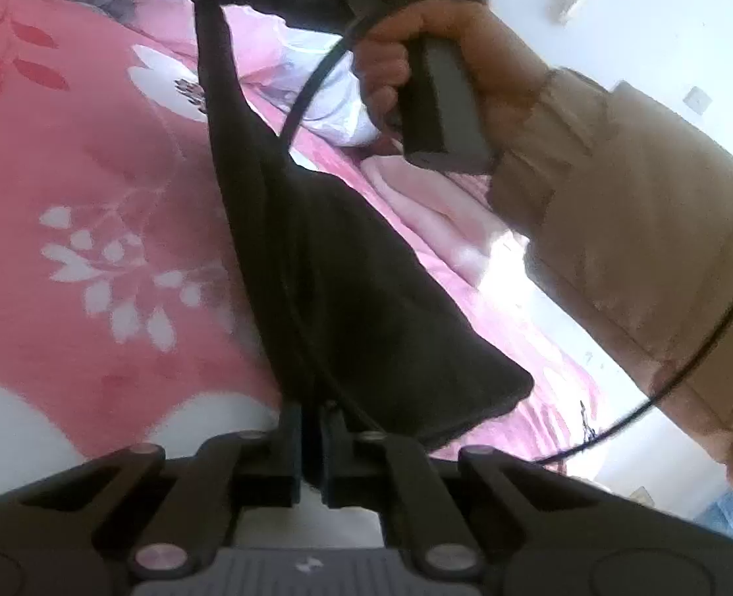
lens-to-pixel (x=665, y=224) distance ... 17.0 cm
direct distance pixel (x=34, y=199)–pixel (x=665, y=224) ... 24.9 cm
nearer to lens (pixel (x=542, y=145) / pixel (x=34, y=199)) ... pixel (x=34, y=199)
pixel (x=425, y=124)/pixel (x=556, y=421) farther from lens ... pixel (x=556, y=421)
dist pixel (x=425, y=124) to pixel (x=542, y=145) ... 5.5 cm
